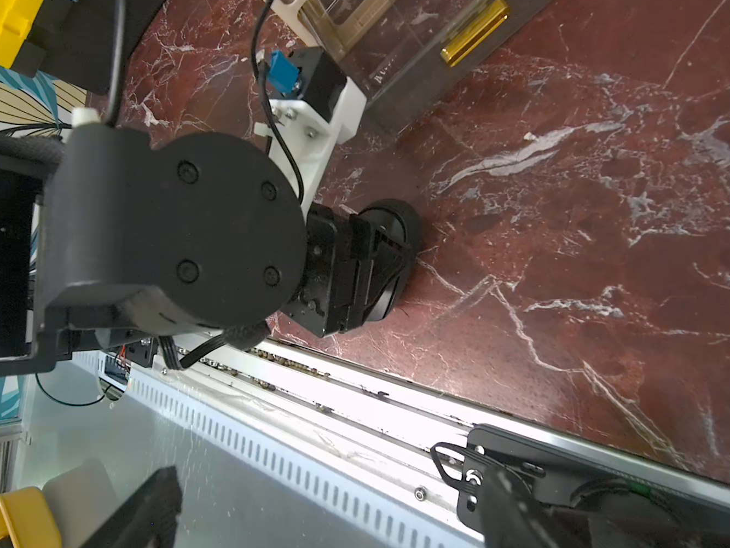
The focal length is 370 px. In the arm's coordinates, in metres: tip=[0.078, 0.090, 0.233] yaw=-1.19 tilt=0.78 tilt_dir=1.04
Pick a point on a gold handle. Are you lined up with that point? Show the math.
Gold handle: at (493, 15)
Spot straight below the gripper: (479, 380)
Error right in the picture ≈ 0.031 m
Error up in the picture ≈ 0.235 m
Picture right, in the arm's axes = (cos(yaw), sin(yaw)) = (cos(-1.19), sin(-1.19)) = (0.372, -0.928)
Picture up, in the arm's axes = (-sin(yaw), cos(yaw)) = (0.928, 0.372)
Move = error right * picture right + error up * picture up = 0.031 * (0.372, -0.928) + 0.235 * (0.928, 0.372) = (0.230, 0.059) m
New position = tip + move = (0.078, 0.090) + (0.230, 0.059) = (0.308, 0.149) m
Length of the move = sqrt(0.230^2 + 0.059^2) = 0.237 m
Lined up (within 0.02 m)? 0.237 >= 0.02, so no
